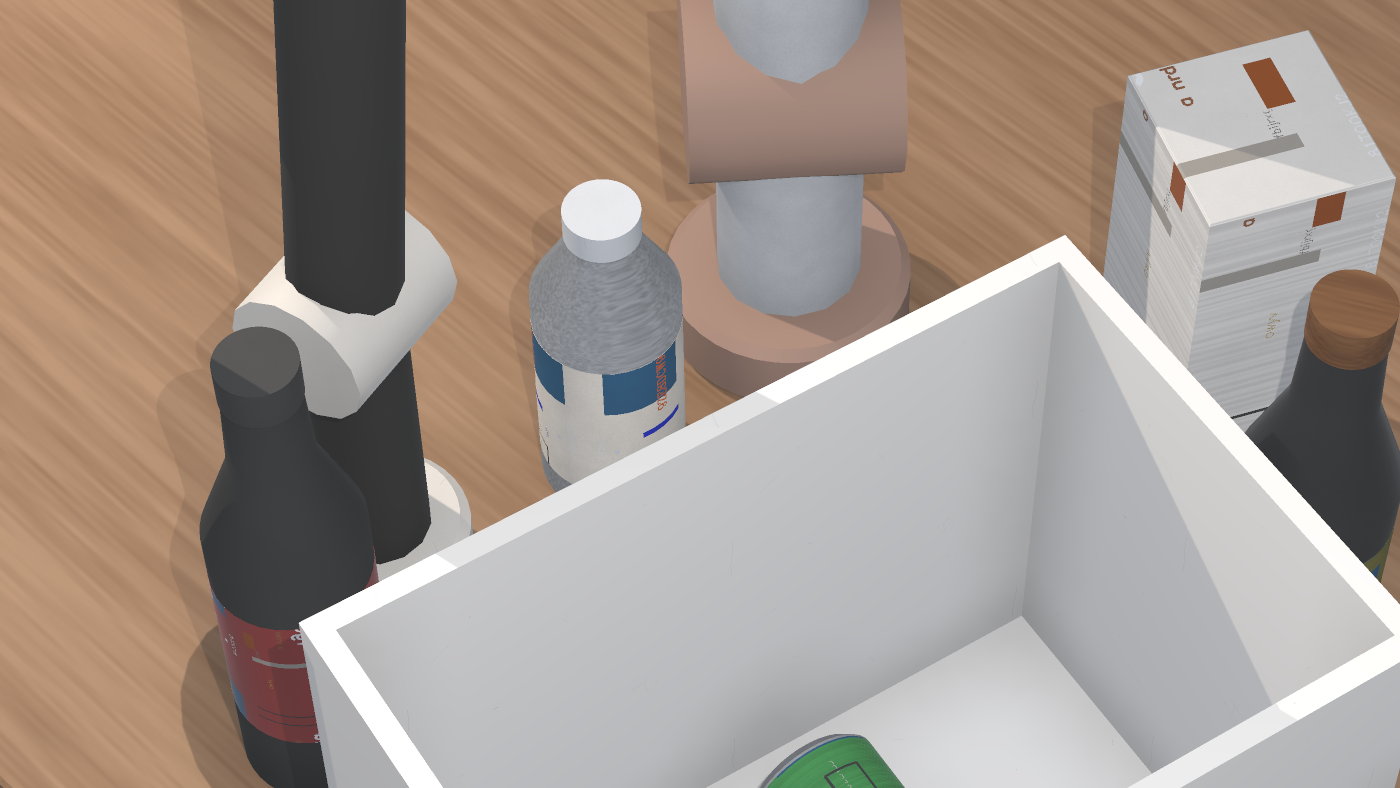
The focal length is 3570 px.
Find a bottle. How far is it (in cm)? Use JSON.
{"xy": [277, 548], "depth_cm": 123.4}
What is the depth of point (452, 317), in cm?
149.6
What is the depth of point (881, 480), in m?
1.263
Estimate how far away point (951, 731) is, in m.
1.365
